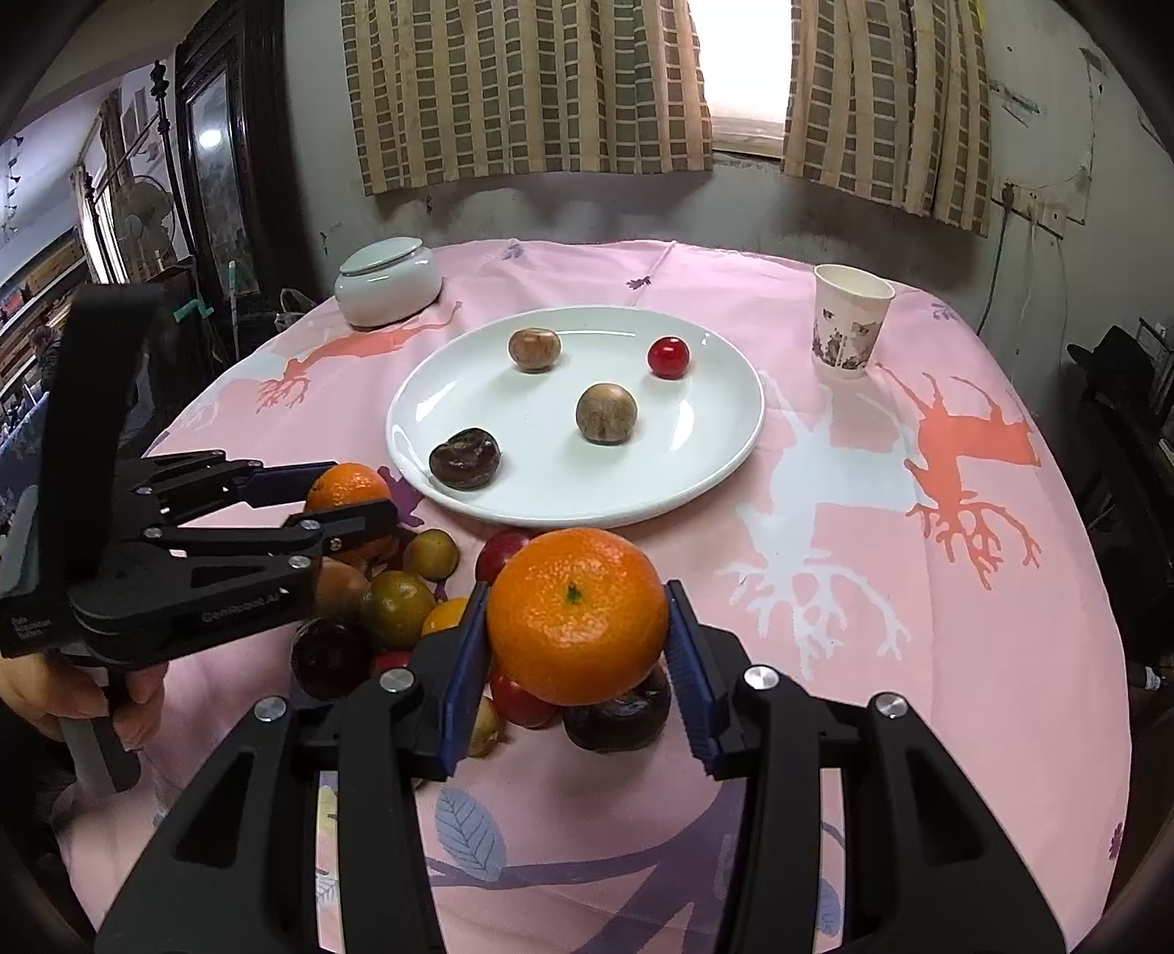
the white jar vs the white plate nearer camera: the white plate
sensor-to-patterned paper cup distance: 27.7 cm
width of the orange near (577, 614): 4.1 cm
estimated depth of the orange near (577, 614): 9.3 cm
